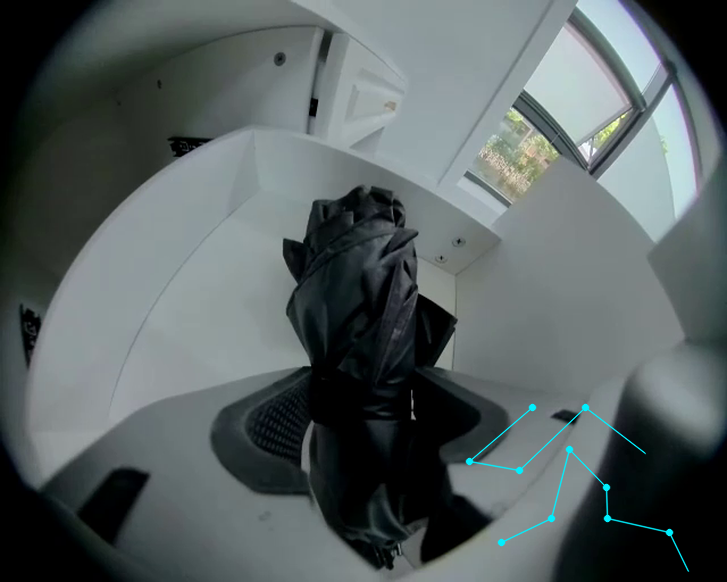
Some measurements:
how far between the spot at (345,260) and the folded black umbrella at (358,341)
0.045 meters.
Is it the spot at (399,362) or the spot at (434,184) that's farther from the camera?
The spot at (434,184).
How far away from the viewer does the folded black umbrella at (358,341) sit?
0.088 meters.
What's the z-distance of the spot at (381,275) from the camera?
0.095 meters.
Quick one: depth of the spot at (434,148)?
0.745 meters.
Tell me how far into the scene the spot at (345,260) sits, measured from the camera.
0.094 meters.
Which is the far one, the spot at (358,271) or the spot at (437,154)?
The spot at (437,154).
